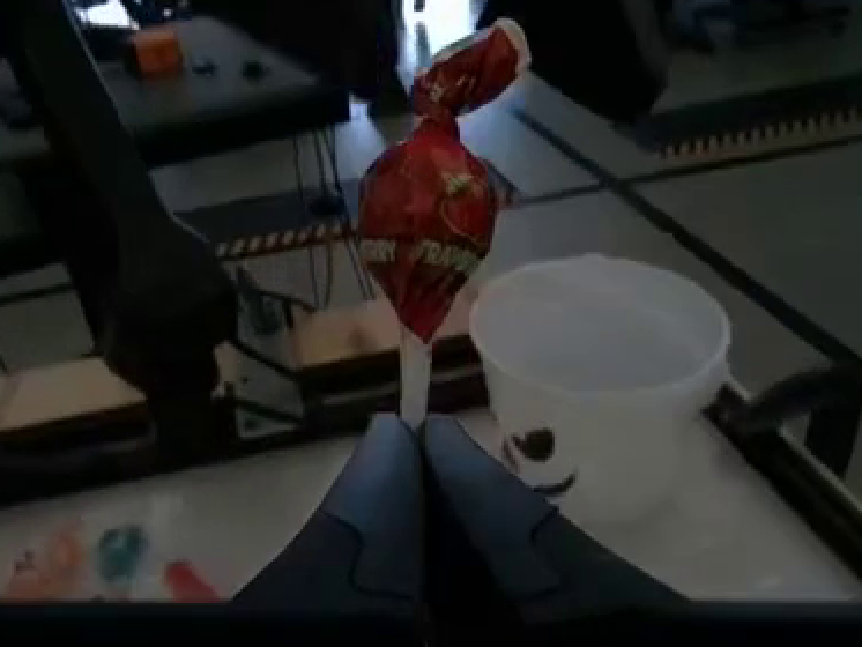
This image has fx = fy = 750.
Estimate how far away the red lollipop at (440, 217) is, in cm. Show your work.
True size ≈ 2.1 cm
Endpoints: (358, 195), (492, 231)
Apparent size = √((492 − 358)² + (231 − 195)²) = 139 px
Distance = focal length × true size / apparent size = 750 × 2.1 / 139 = 11.3 cm
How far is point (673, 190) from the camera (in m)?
2.758
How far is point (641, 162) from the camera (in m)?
2.975
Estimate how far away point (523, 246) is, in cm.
254.6
